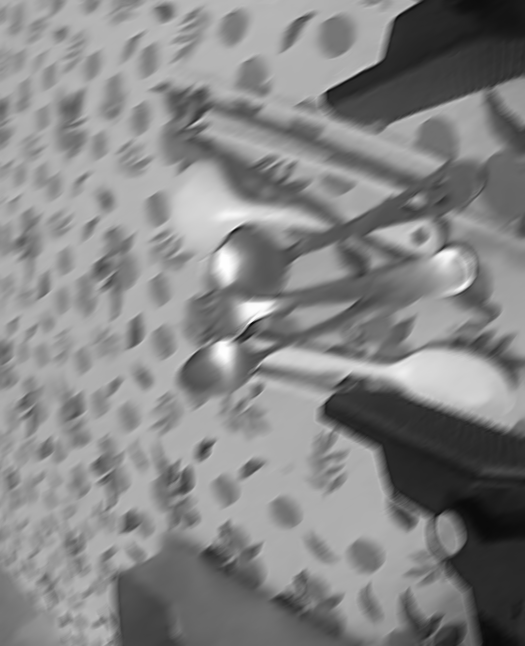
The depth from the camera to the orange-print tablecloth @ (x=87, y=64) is 39 centimetres.
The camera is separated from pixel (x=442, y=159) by 23 centimetres.
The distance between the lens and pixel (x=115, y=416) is 44 centimetres.
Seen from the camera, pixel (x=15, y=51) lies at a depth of 46 centimetres.
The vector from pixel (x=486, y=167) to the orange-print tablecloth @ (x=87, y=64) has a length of 31 centimetres.
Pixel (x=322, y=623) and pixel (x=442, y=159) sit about 28 centimetres from each other.
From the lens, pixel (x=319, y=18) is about 26 centimetres away.
